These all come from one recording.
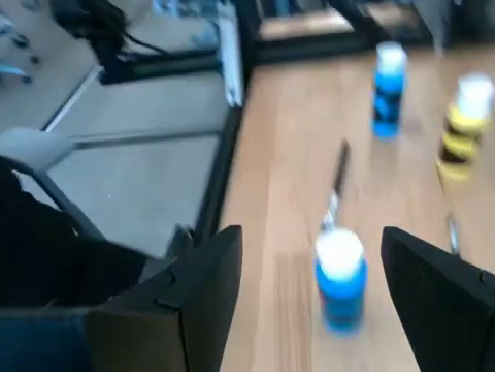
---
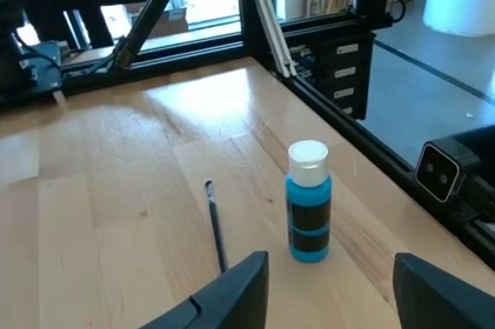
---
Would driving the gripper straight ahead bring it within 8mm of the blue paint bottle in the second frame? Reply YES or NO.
NO
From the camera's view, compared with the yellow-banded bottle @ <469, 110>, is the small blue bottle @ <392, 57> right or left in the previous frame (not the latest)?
left
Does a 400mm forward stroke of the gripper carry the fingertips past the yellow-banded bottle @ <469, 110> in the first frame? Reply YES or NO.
YES
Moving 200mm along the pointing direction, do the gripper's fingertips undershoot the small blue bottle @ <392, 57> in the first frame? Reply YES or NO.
YES
